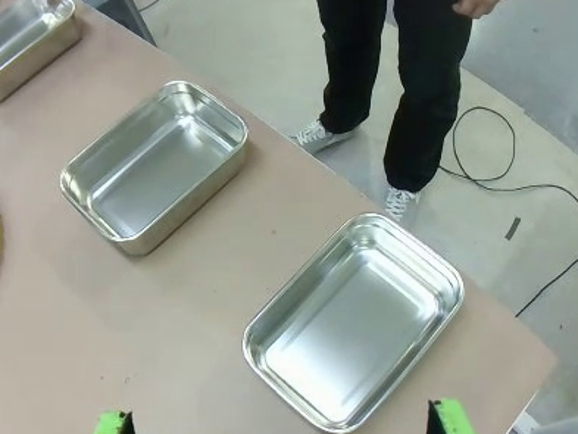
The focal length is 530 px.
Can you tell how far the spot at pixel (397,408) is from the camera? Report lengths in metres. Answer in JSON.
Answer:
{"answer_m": 0.457}
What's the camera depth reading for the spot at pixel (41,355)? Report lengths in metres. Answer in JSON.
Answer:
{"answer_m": 0.486}
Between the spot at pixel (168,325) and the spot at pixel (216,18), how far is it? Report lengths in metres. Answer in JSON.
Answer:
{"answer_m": 1.776}
